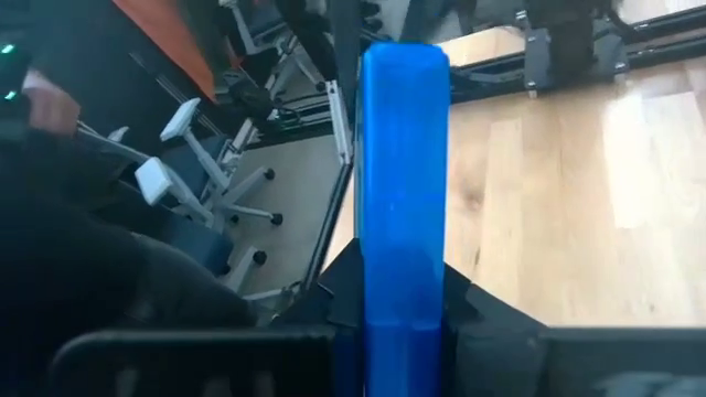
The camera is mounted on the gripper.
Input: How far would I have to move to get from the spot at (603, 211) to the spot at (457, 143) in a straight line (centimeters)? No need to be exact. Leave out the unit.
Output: 22
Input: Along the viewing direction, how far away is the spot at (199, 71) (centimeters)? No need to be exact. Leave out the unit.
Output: 235
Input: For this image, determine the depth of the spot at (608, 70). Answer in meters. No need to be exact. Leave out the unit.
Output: 0.48
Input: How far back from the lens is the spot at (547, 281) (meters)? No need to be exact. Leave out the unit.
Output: 0.39
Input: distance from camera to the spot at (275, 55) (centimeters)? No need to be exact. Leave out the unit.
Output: 246
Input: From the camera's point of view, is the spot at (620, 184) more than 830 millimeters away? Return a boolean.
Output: False
